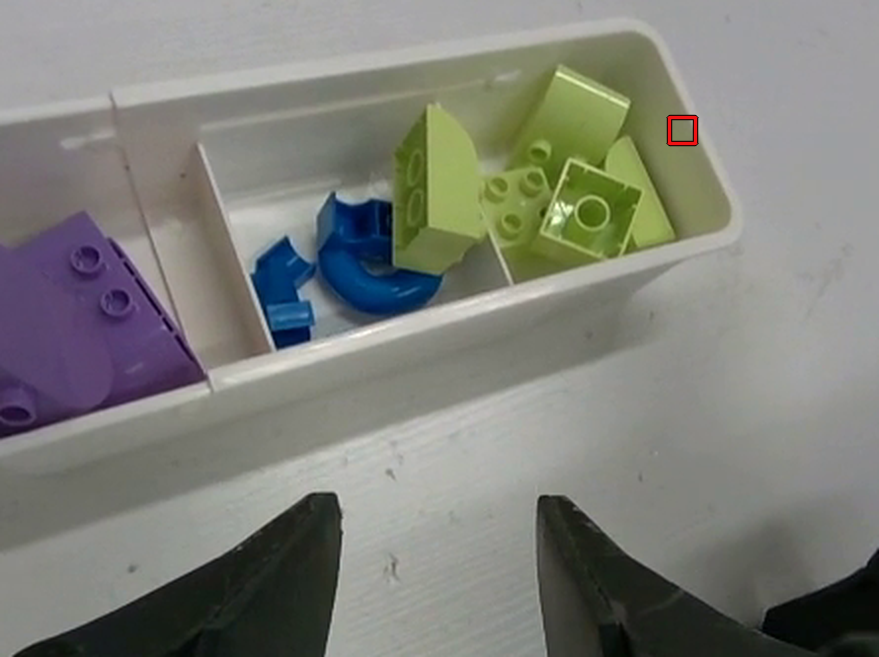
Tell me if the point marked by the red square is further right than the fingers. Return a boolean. True
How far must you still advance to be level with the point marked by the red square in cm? 19.2
